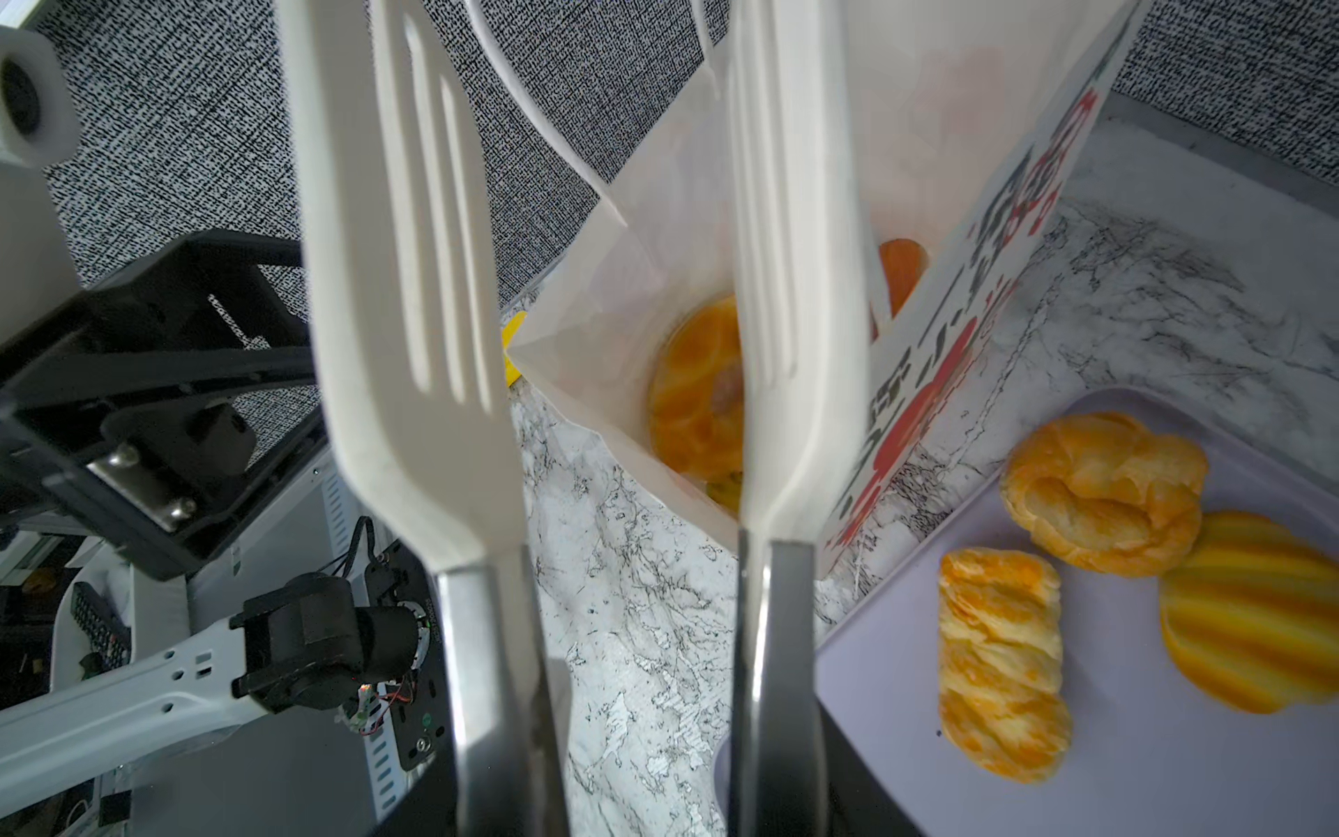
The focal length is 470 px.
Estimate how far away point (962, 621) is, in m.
0.28
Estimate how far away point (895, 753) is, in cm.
29.8
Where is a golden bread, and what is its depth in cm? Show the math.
Location: (1099, 483)
Opposite edges: (1075, 565), (1134, 419)
Size in pixels = √((1134 − 1075)² + (565 − 419)²) = 157 px
Actual size ≈ 8.5 cm
Depth = focal length × actual size ÷ size in pixels = 470 × 8.5 ÷ 157 = 25.4 cm
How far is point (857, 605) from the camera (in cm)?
32.6
